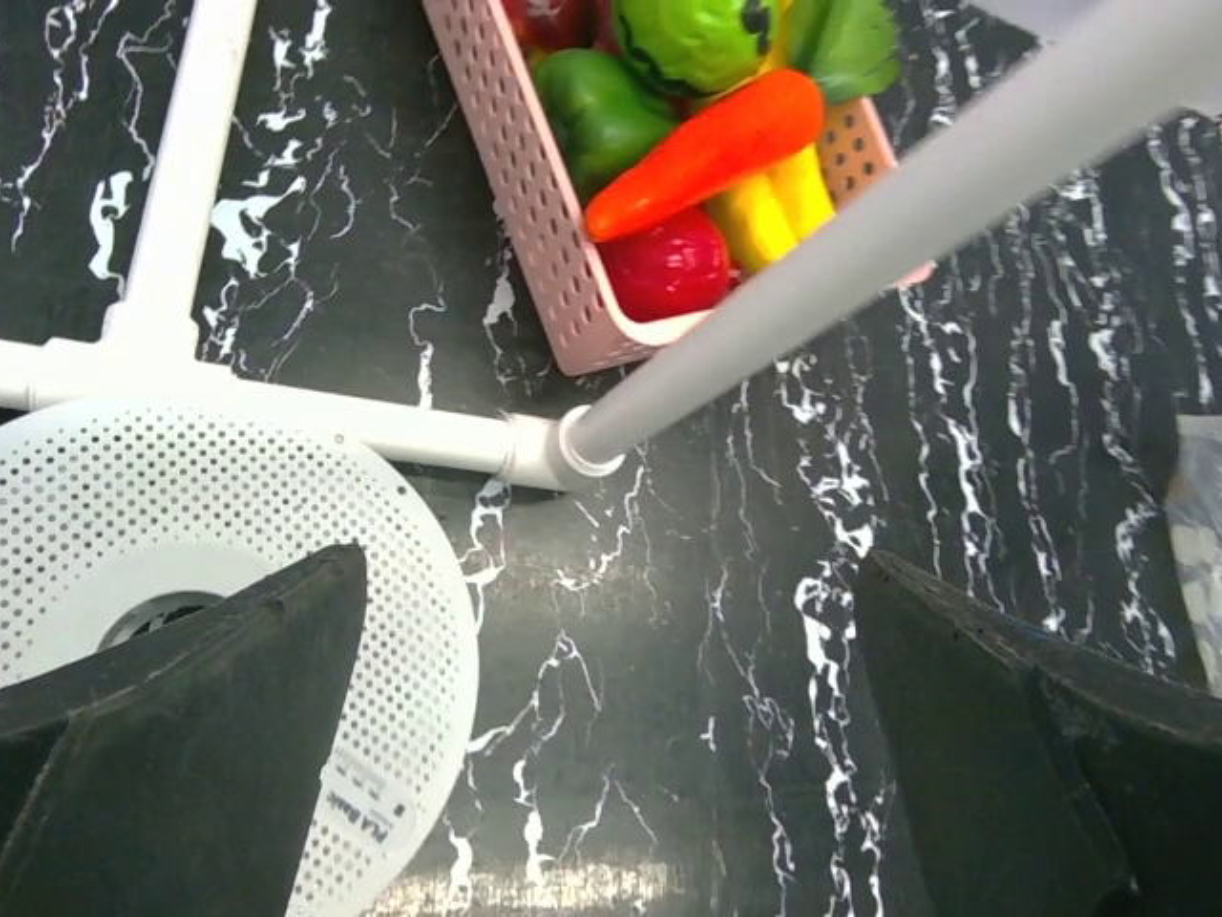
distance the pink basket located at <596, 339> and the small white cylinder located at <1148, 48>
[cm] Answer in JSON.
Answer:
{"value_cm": 25.8}
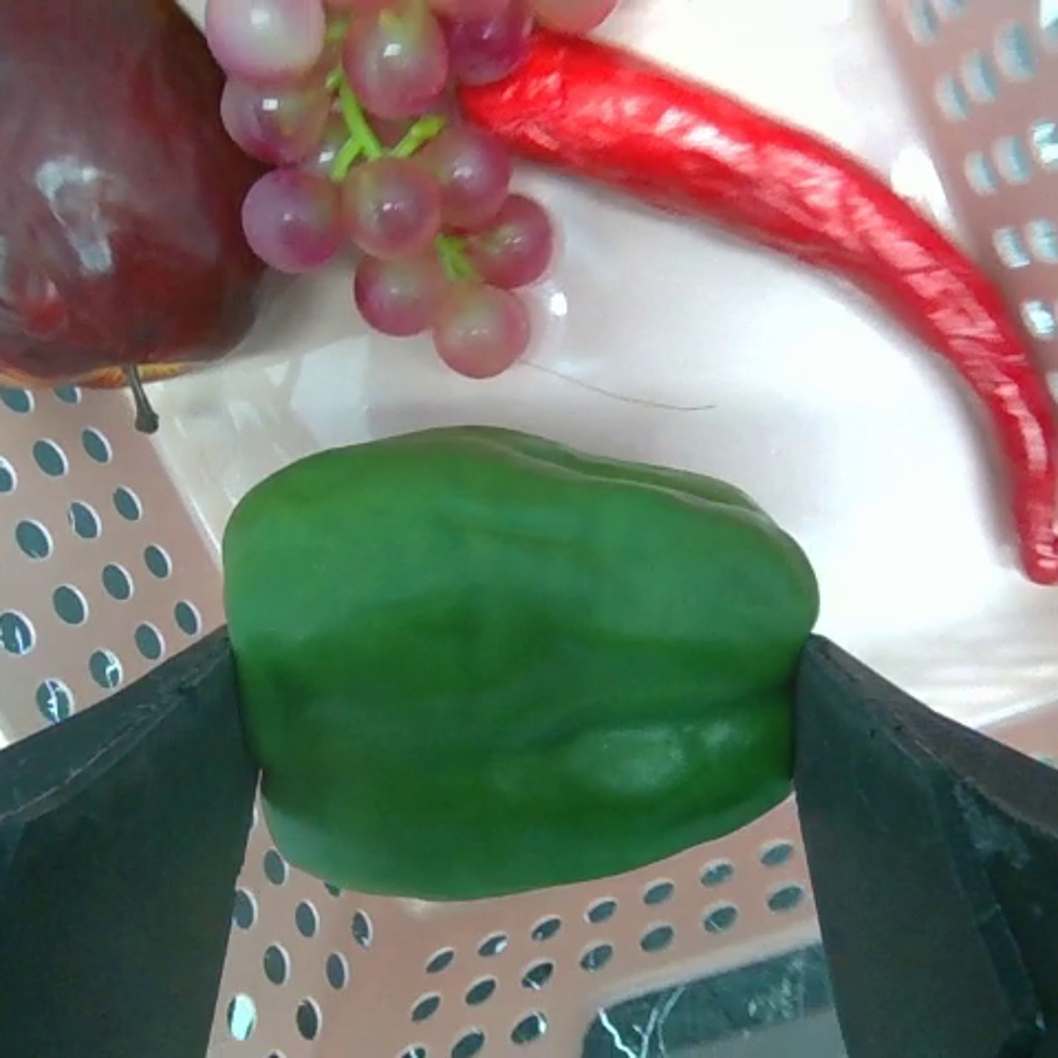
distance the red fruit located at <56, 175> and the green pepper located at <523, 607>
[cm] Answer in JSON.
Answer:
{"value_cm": 11.1}
